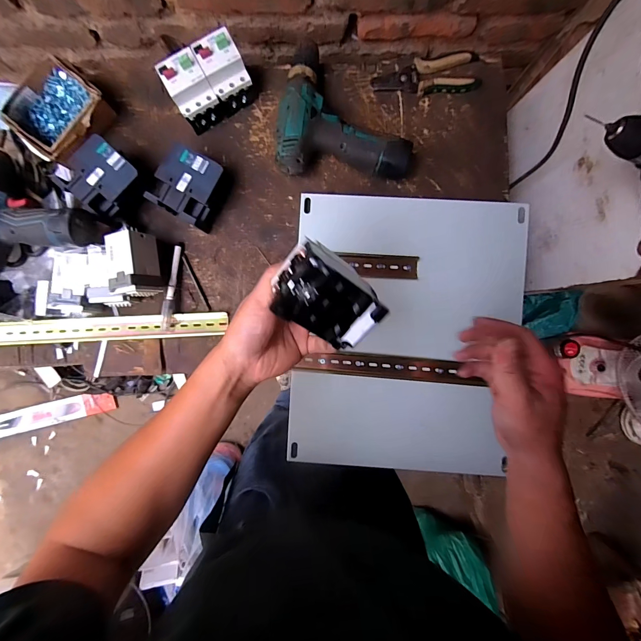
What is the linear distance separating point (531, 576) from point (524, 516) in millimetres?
56

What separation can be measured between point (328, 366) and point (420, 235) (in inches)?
9.52

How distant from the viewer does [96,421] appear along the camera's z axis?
1421 millimetres

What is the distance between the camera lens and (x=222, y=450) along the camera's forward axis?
131.7 centimetres

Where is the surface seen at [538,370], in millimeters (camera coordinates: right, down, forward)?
(194, 44, 290)

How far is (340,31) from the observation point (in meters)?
0.635

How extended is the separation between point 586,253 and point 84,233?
27.93 inches

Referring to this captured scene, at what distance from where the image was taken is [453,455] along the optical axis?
1.512 feet

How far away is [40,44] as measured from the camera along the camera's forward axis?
639 millimetres

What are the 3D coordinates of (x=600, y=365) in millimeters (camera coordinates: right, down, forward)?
(1049, 167, 1221)

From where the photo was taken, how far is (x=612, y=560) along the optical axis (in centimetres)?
111.7

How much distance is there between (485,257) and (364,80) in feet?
1.091

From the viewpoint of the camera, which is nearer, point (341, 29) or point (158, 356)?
point (158, 356)

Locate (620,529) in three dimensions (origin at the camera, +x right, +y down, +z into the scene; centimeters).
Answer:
(120.1, 83.8, 130.6)

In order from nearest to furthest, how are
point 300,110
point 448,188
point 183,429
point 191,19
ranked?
point 183,429
point 300,110
point 448,188
point 191,19

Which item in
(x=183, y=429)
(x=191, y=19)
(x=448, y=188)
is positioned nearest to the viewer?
(x=183, y=429)

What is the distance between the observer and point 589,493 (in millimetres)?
1335

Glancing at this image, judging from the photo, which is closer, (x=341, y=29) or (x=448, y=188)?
(x=448, y=188)

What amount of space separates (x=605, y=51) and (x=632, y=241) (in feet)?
0.876

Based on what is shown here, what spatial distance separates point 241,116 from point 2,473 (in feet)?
5.981

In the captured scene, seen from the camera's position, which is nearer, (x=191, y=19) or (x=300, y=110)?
(x=300, y=110)

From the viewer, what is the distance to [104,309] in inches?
20.33

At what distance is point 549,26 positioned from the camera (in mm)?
653
